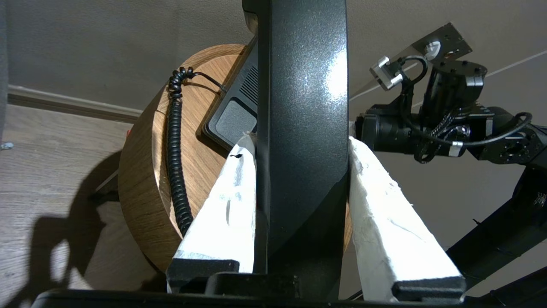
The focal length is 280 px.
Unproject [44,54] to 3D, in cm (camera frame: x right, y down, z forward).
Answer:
(-48.3, -20.9, 56.6)

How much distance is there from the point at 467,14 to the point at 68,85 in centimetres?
95.5

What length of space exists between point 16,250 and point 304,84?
894mm

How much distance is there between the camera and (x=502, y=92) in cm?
79.3

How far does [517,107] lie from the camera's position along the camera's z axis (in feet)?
2.486

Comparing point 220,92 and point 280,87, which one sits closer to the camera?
point 280,87

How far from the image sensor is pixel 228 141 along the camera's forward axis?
37.9cm

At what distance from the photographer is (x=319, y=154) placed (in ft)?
0.314

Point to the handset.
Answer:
(301, 107)

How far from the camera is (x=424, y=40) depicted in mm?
676

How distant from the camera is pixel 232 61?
454 millimetres

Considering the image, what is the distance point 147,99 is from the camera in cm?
78.9

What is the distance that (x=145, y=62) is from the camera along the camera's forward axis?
63.2 centimetres

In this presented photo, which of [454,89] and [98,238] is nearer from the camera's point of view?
[454,89]

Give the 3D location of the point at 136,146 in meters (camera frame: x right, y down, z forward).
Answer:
(-0.176, -0.012, 0.346)

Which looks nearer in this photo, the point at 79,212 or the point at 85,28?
the point at 85,28

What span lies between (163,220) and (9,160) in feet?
2.171

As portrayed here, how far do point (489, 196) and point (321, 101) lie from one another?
3.137ft
